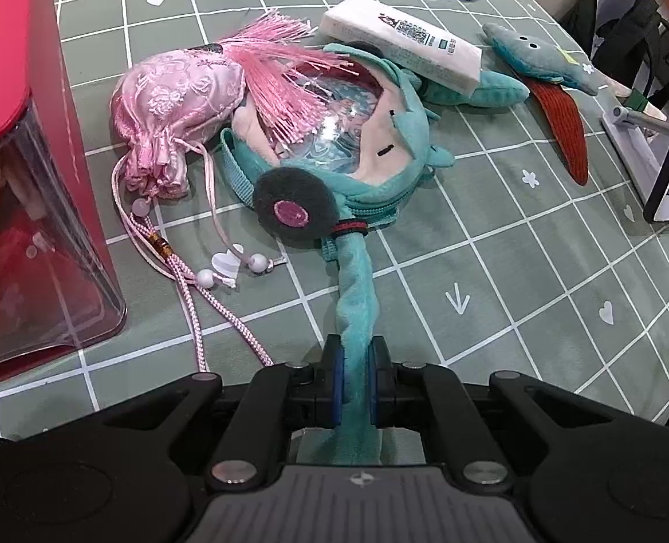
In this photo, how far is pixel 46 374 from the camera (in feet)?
0.435

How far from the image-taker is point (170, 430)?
0.069 m

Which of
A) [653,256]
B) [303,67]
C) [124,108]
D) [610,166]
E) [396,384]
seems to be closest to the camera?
[396,384]

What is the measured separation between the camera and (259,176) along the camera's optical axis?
0.168 meters

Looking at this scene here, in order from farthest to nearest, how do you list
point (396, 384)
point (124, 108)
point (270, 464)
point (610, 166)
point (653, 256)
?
point (610, 166) → point (653, 256) → point (124, 108) → point (396, 384) → point (270, 464)

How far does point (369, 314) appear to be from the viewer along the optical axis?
0.501 feet

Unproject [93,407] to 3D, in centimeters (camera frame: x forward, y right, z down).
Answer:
(13.4, -8.9, 5.1)

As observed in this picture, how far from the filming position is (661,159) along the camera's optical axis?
0.296 metres

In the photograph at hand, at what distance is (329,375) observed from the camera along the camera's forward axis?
10.7 centimetres

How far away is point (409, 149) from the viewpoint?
7.25 inches

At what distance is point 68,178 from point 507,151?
237mm

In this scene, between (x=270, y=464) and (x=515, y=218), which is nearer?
(x=270, y=464)

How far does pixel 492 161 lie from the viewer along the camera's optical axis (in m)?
0.235

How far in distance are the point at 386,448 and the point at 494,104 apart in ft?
0.692

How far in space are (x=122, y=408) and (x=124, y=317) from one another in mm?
81

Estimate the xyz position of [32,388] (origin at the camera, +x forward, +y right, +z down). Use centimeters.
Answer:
(12.9, -11.5, 4.6)

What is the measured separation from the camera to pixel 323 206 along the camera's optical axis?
0.163 meters

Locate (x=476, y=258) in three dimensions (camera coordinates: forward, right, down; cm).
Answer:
(20.5, 7.0, -0.6)

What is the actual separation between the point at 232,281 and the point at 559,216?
7.59 inches

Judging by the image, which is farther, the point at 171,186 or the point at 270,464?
the point at 171,186

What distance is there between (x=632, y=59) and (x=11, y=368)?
994 millimetres

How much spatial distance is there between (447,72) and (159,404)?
212 mm
